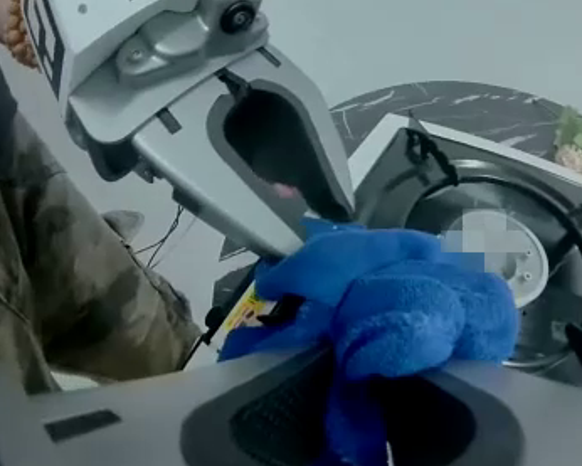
Which is at less depth: point column 503, row 148 or point column 470, row 118? Reply in plain English.

Weighing point column 503, row 148 against point column 470, row 118 for camera distance, the nearer is point column 503, row 148.

From where the camera stands, is point column 211, row 123 or point column 525, row 101 closer? Reply in plain English.

Measured from the camera, the closer of point column 211, row 123 and point column 525, row 101 is point column 211, row 123.

Is the gap between the camera and point column 518, row 244 smaller than 9.6 inches?

yes

Please report the distance between the lens and point column 527, row 204. Give it in inches. Reply in plain English.

The estimated depth of point column 527, row 204 from the camera is 5.1 inches.

Tell me how far into the scene point column 212, row 86 sits, measured from the camera. Give it in inches. Reply in plain English.

The estimated depth of point column 212, row 86 from the camera is 4.4 inches.

